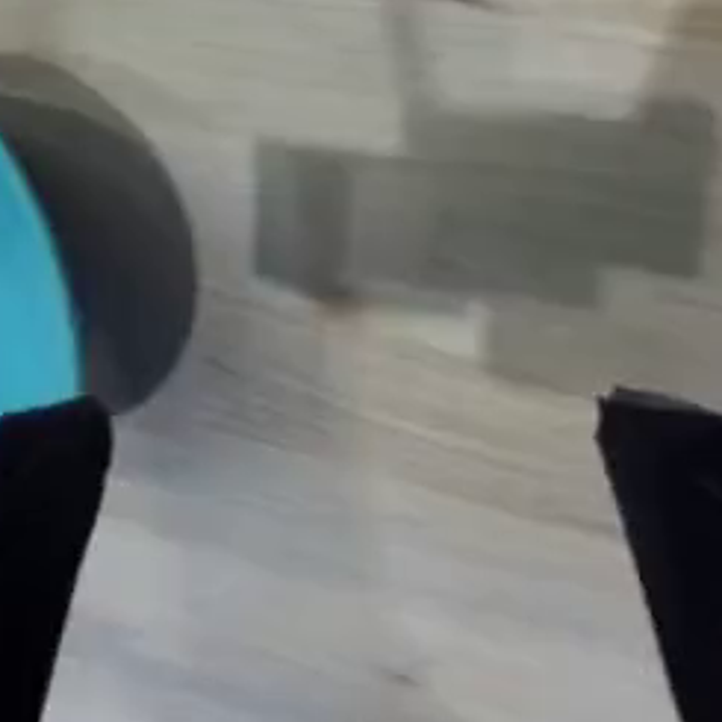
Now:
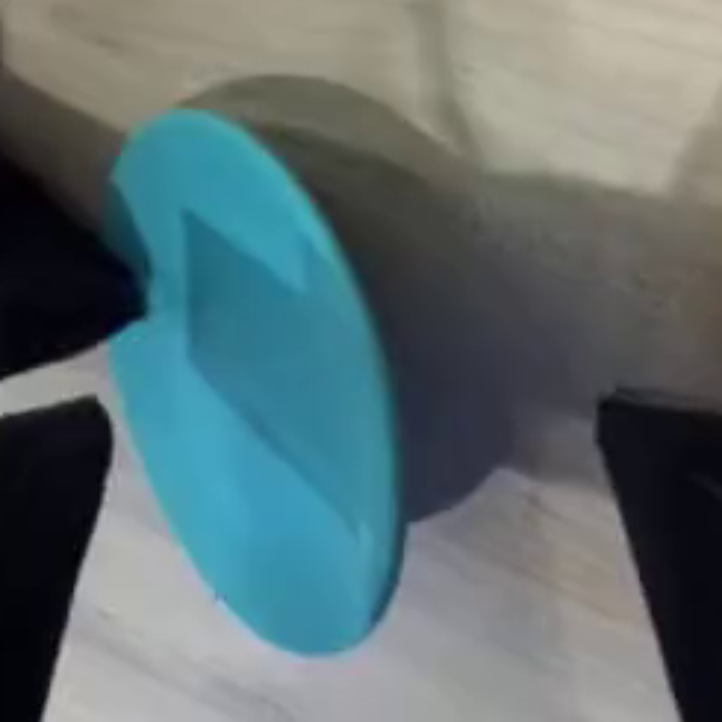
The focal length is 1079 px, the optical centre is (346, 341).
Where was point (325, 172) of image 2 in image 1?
[25, 124]
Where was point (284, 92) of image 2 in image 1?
out of view
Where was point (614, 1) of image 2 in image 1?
out of view
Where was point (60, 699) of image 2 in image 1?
out of view
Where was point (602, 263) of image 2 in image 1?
[222, 164]
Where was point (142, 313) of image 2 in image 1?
out of view
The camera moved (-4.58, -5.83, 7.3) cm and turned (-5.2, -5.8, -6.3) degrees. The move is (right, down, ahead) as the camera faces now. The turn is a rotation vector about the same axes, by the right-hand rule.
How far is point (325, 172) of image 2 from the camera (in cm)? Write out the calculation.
Match in image 1: (25, 124)
Lens distortion: small
Without the rotation = (25, 124) rotated by (5.2, 5.8, 6.3) degrees = (165, -2)
Disparity in y = -2 - 172 = -174 px
Pixels from centre = -2 - 341 = -343 px
Depth = (focal length · move down - pixels from centre · move ahead) / disparity = (1079 · (-5.83) - (-343) · 7.3) / (-174) = (-6290.57 - (-2503.9)) / (-174) = -3786.67 / (-174) = 21.8 cm
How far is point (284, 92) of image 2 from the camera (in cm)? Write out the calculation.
Match in image 1: out of view, so can't triangulate
Estimated depth ≈ 21.7 cm
